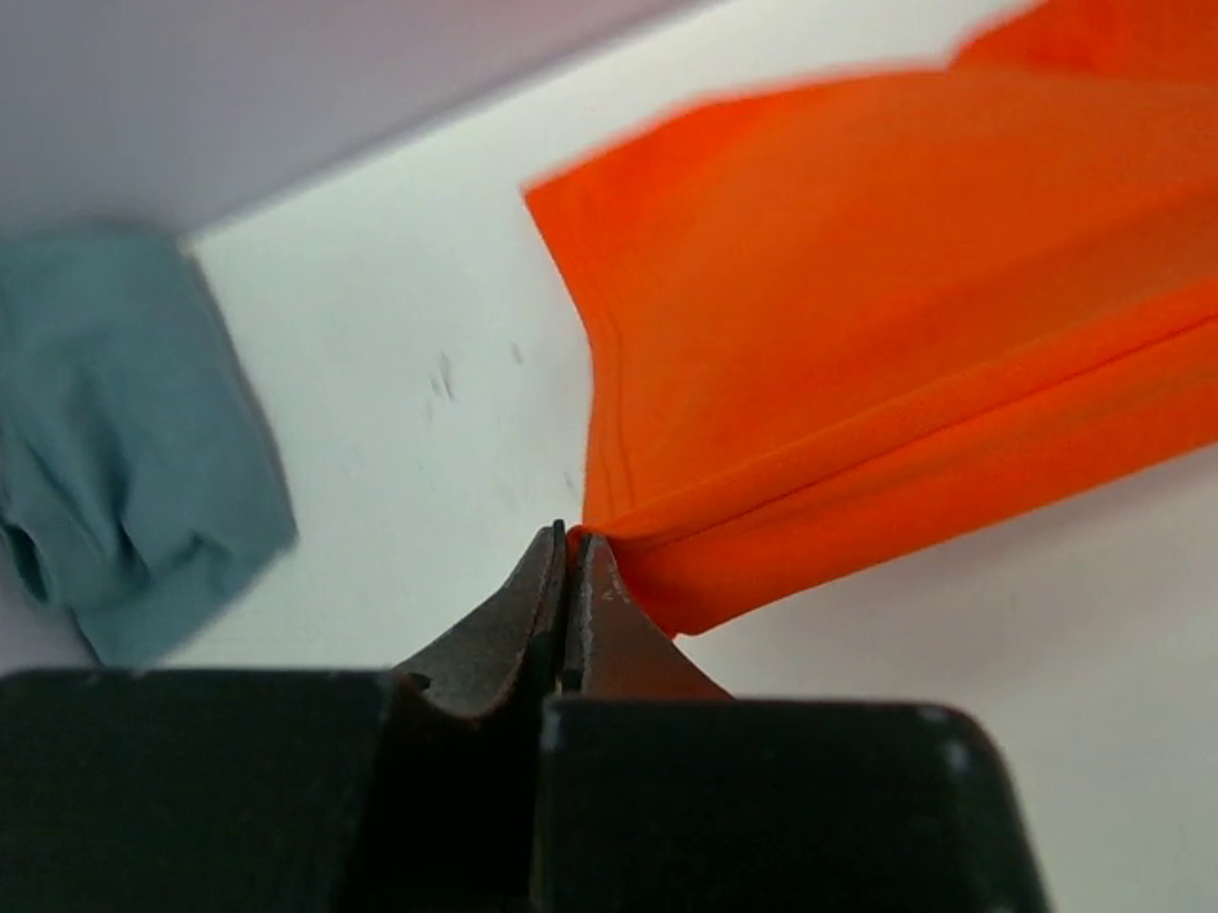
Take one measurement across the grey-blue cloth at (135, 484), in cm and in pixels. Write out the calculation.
Real size: about 27.5 cm
Endpoints: (62, 232), (181, 639)
Apparent size = sqrt((181 - 62)^2 + (639 - 232)^2) = 424 px
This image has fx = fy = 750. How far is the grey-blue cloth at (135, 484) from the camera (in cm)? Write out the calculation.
Distance from the camera = focal length * real size / apparent size = 750 * 27.5 / 424 = 48.6 cm
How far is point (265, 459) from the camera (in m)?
0.48
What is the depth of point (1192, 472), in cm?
39.7
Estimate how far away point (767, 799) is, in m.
0.03
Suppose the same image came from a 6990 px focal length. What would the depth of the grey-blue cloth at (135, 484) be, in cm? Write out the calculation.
Distance from the camera = focal length * real size / apparent size = 6990 * 27.5 / 424 = 453.4 cm
